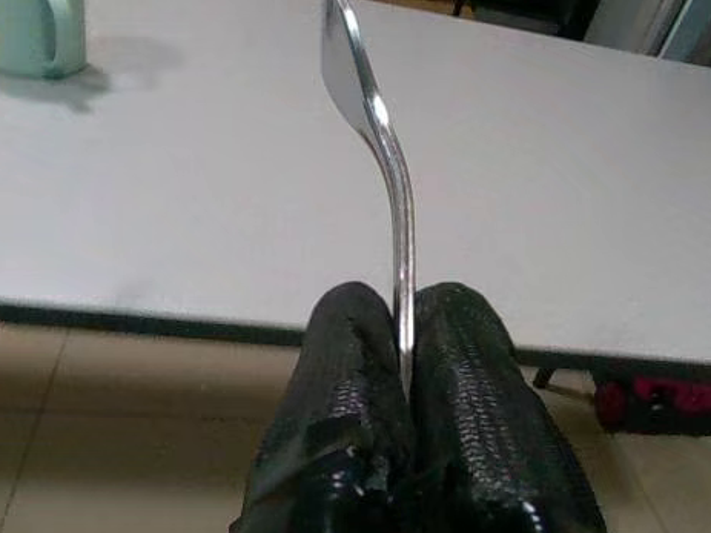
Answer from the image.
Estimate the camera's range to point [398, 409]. about 6.8 cm
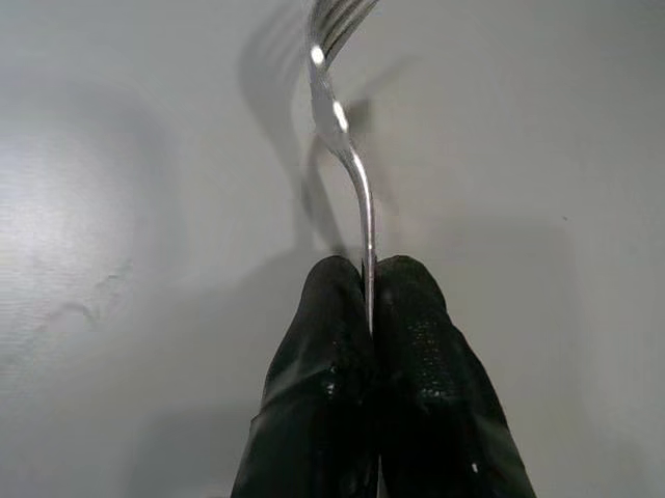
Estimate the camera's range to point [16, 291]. about 9.0 cm
